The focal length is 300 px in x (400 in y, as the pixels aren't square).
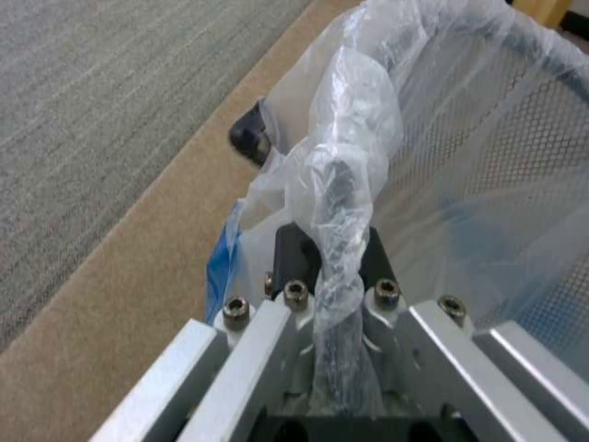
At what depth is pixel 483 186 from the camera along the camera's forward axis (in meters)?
0.204

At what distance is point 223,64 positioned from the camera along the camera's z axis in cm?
72.4

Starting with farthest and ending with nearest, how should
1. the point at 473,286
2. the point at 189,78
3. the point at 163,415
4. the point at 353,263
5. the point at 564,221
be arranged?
1. the point at 189,78
2. the point at 473,286
3. the point at 564,221
4. the point at 353,263
5. the point at 163,415

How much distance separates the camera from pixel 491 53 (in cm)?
16.4

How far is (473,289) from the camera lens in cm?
22.5

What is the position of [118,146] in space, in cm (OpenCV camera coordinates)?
(-32.3, -10.2, 55.3)

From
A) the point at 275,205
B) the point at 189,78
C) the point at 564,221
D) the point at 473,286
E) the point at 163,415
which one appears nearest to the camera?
the point at 163,415

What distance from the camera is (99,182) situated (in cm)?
50.8

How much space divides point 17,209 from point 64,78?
0.271 meters

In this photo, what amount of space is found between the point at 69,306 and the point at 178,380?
0.429 meters

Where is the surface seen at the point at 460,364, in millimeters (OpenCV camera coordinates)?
(38, 25, 68)

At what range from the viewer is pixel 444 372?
0.072 meters

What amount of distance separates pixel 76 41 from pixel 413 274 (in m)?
0.827

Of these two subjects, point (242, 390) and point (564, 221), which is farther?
point (564, 221)

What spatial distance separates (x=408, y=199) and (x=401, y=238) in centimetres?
2.3

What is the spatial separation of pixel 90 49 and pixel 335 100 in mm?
791

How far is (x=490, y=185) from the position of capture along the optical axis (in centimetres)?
20.3

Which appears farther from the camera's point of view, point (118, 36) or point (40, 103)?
point (118, 36)

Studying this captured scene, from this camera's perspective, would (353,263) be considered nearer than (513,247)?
Yes

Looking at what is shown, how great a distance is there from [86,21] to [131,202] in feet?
1.599

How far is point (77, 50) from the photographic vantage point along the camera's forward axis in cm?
67.8

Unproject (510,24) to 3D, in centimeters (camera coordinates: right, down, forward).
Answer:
(11.2, -7.6, 15.6)

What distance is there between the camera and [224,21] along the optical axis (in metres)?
0.828
